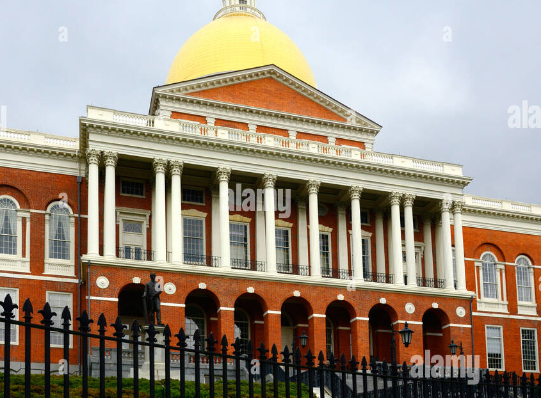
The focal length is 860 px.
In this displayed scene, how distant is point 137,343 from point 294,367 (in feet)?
7.63

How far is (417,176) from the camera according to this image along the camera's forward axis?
54.7 meters

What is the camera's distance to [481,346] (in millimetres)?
57763

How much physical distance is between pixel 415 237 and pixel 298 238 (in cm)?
895

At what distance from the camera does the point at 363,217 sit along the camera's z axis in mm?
56511

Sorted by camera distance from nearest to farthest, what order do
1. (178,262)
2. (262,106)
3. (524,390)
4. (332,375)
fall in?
(332,375), (524,390), (178,262), (262,106)

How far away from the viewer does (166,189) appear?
50.6 m

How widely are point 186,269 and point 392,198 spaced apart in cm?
1456

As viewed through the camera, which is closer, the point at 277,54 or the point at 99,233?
the point at 99,233

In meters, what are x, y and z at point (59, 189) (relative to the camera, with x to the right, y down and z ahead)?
(-12.25, -0.58, 49.70)

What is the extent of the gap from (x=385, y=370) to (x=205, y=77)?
44.2 metres

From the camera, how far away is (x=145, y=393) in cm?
2721

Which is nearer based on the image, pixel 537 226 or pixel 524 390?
pixel 524 390

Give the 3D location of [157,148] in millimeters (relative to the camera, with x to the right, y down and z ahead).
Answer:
(-6378, -2826, 48412)

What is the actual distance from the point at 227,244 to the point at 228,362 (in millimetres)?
10946

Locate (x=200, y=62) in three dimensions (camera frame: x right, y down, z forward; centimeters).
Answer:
(-486, -942, 5960)

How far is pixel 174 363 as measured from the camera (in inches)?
1573

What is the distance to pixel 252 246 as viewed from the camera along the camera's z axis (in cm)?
5214

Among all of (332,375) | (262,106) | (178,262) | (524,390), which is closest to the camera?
(332,375)

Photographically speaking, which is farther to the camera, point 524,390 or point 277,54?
point 277,54

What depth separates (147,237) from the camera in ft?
164

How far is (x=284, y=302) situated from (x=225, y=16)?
935 inches

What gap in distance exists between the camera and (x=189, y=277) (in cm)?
4730
